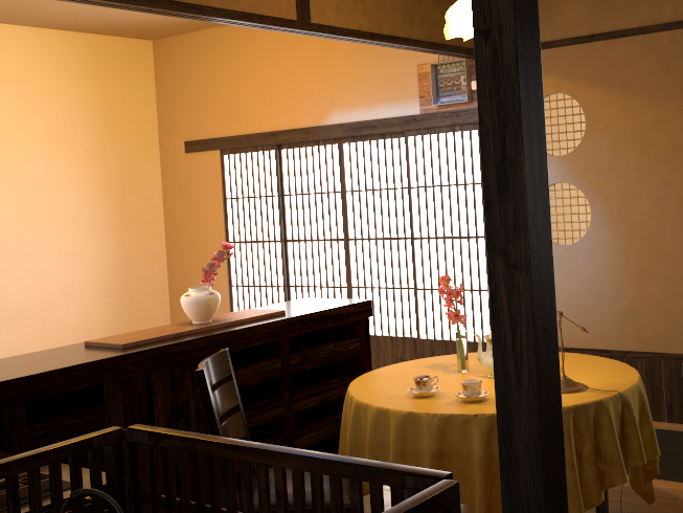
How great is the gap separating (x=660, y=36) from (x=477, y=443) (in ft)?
10.5

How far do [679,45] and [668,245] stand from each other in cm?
123

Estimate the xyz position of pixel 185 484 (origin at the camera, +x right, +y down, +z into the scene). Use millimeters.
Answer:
(-427, 626, 2652)

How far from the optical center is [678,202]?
558 cm

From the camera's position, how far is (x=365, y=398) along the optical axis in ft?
13.1

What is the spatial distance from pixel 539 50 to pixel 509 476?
0.92 metres

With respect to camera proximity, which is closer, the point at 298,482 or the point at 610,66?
the point at 298,482

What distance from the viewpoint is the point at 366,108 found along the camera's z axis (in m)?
7.06

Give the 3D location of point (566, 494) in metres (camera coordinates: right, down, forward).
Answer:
(0.49, 0.52, 2.04)

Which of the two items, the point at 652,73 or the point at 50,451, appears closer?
the point at 50,451

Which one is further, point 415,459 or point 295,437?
point 295,437

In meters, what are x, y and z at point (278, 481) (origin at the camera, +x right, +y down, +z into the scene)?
(-0.16, 0.57, 2.42)

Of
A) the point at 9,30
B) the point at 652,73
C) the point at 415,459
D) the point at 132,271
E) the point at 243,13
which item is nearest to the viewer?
the point at 415,459

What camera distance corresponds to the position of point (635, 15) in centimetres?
562

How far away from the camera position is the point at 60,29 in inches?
308

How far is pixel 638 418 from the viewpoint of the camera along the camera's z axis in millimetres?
3879

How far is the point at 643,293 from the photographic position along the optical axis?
5784mm

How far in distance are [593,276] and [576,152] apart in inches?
32.5

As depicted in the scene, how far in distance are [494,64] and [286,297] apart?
235 inches

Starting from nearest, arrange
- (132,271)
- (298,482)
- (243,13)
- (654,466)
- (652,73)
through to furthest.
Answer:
1. (298,482)
2. (654,466)
3. (243,13)
4. (652,73)
5. (132,271)

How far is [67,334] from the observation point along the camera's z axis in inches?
312

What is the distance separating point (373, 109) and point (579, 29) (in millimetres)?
1770

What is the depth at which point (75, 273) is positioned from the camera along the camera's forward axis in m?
7.99
